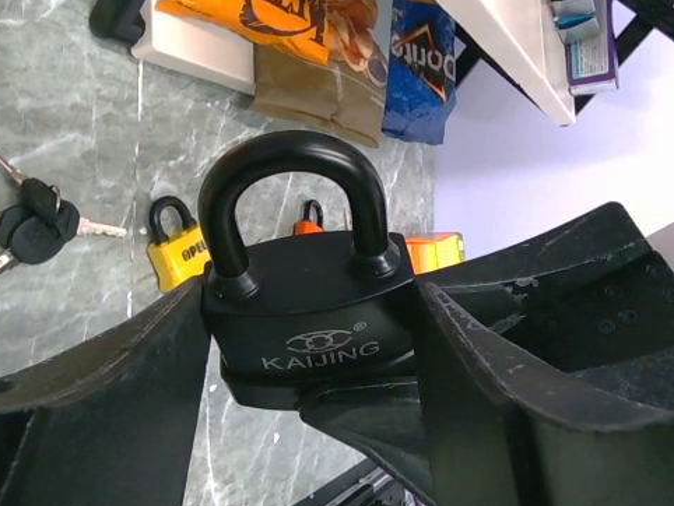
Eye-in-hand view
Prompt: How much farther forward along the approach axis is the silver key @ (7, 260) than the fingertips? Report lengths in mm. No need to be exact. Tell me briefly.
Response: Still 91 mm.

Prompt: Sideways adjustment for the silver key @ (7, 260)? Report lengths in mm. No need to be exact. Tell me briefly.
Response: Just about 176 mm to the left.

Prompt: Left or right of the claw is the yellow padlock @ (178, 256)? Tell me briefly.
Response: Confirmed: left.

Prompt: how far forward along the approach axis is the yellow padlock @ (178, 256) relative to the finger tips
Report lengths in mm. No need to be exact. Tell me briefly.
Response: About 141 mm along the axis.

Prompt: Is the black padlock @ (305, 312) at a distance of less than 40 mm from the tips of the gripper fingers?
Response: Yes

